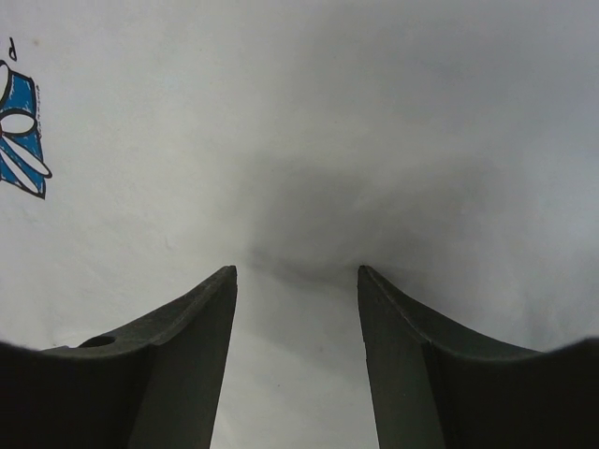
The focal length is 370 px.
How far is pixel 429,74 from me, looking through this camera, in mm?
Pixel 429,74 lies at roughly 113 mm from the camera.
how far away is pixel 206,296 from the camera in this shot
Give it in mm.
The distance between the lens and pixel 206,296 is 107 mm.
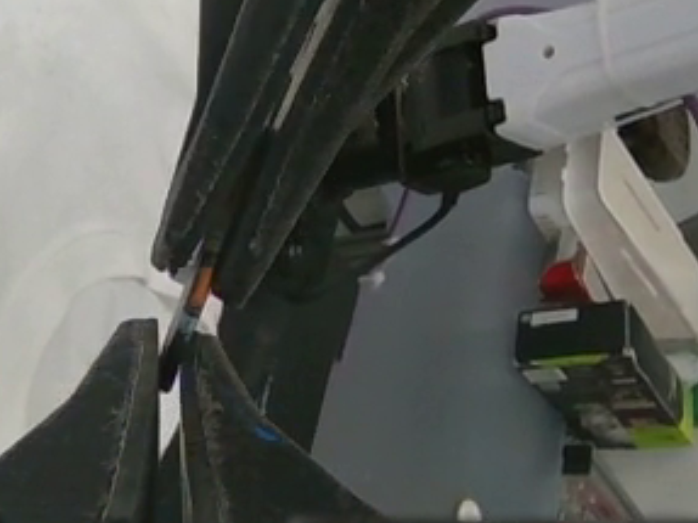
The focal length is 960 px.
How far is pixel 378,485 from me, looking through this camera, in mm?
Pixel 378,485 lies at roughly 649 mm from the camera.
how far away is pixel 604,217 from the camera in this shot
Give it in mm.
The distance between the lens and pixel 604,217 is 935 mm.
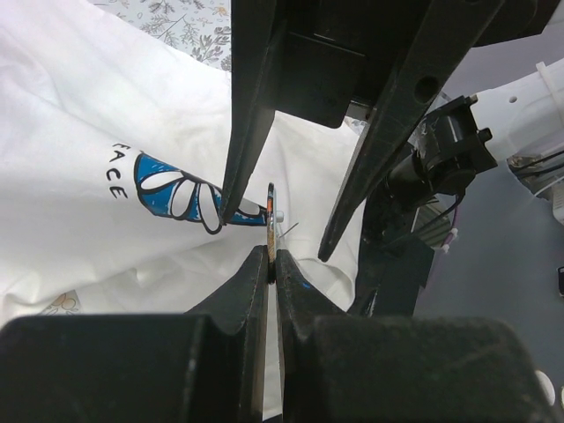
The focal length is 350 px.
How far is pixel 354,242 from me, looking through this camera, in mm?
Pixel 354,242 lies at roughly 415 mm from the camera.
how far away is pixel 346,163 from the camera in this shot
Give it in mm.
The distance between the lens and pixel 346,163 is 456 mm.
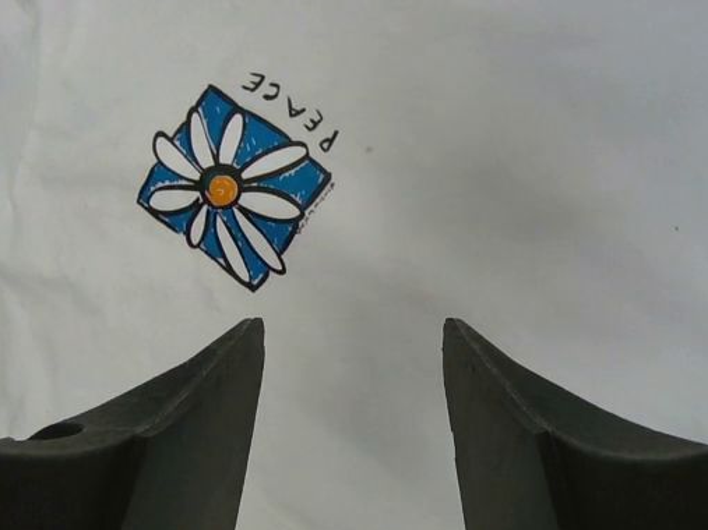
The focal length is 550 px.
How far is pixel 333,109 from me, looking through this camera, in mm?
Pixel 333,109 lies at roughly 226 mm from the camera.
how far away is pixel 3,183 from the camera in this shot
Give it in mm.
The distance between the lens and pixel 3,183 is 288 mm.
